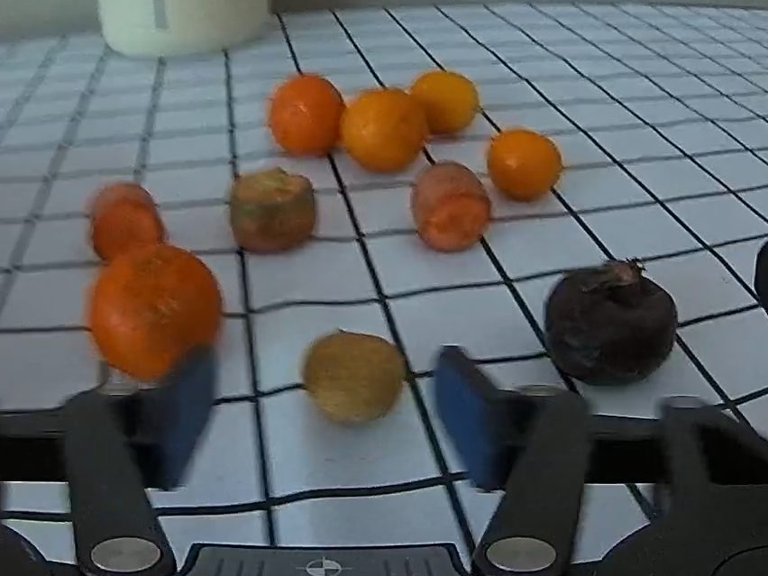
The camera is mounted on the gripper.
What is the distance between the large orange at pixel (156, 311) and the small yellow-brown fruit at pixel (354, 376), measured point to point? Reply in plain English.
Around 5.9 cm, point to point.

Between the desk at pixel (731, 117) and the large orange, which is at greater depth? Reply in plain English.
The desk sits farther back.

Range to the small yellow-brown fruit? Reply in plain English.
I'd say 17.7 cm.

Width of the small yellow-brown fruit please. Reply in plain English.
Best guess: 2.9 cm.

